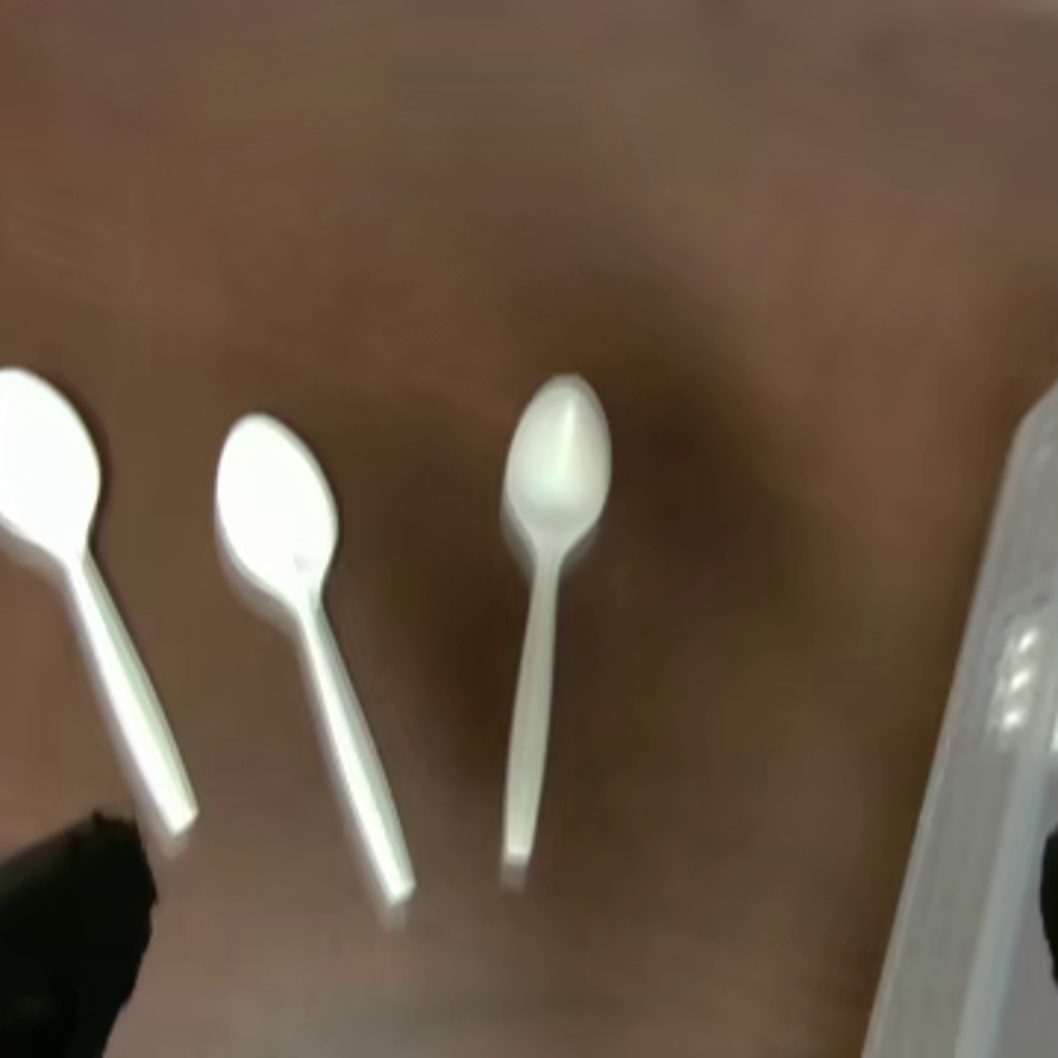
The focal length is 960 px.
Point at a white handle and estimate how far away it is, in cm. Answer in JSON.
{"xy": [139, 721], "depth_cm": 31.2}
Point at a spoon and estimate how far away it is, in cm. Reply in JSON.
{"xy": [33, 454], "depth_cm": 33.1}
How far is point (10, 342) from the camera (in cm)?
35.5
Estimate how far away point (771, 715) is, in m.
0.34
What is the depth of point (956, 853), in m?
0.31
